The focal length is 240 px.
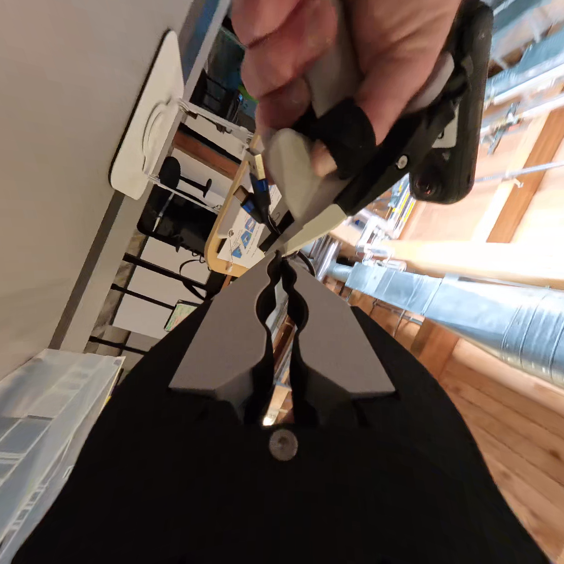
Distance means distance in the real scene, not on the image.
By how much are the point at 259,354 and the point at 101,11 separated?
31.0 centimetres

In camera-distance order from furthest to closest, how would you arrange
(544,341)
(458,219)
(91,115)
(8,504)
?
1. (458,219)
2. (544,341)
3. (91,115)
4. (8,504)

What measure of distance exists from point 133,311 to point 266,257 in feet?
16.343

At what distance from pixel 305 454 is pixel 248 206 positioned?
4.84 inches

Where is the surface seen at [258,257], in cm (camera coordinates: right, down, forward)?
(-5.3, -5.5, 52.9)

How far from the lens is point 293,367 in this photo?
80 mm

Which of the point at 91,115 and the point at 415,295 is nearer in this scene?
the point at 91,115

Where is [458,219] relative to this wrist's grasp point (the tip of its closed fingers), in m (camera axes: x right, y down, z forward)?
(2.121, -0.736, 2.693)

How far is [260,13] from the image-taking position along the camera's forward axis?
0.100 metres

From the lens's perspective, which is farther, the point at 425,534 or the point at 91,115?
the point at 91,115

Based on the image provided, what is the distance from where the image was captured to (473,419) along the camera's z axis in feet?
6.605

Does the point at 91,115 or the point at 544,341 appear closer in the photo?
the point at 91,115

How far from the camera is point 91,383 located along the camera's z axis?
315 mm

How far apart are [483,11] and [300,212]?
141 mm

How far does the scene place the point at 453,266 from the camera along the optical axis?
2.097 metres

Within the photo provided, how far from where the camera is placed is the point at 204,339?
0.079m

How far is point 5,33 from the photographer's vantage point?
13.8cm

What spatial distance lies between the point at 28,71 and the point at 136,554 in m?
0.266

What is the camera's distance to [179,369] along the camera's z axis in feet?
0.227

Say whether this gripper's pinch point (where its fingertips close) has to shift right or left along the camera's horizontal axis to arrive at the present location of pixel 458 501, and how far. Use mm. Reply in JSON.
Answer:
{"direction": "right", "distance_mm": 31}

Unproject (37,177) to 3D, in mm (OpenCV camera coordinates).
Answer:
(-211, -90, 204)

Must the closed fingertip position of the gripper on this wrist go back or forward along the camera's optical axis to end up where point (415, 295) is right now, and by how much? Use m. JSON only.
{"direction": "forward", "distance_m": 1.818}

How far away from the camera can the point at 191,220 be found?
1.961 m

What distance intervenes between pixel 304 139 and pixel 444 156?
0.119m

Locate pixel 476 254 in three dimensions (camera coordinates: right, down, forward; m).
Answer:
(1.583, -0.222, 1.930)

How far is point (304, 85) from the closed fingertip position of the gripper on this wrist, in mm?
94

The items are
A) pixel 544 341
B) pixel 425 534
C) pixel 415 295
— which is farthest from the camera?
pixel 415 295
